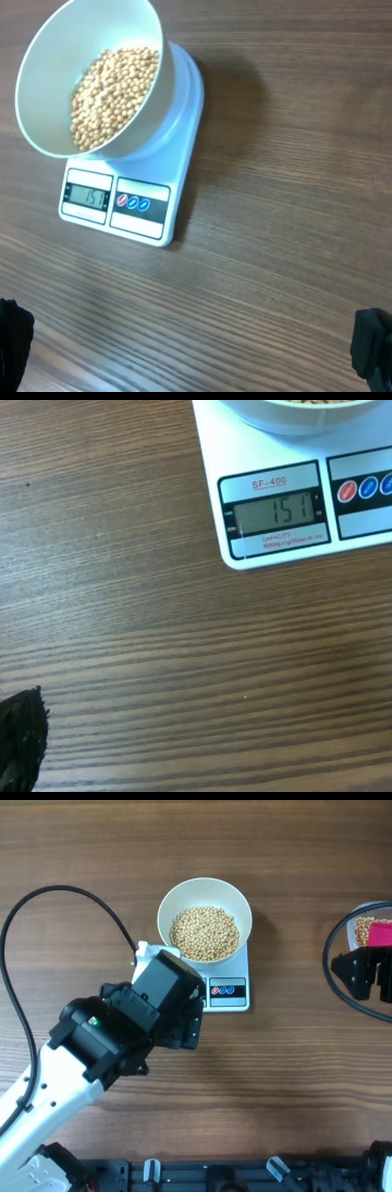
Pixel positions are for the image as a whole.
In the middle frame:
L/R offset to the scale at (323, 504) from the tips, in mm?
right by 58 millimeters

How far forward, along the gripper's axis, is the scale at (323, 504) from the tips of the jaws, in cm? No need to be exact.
~18 centimeters

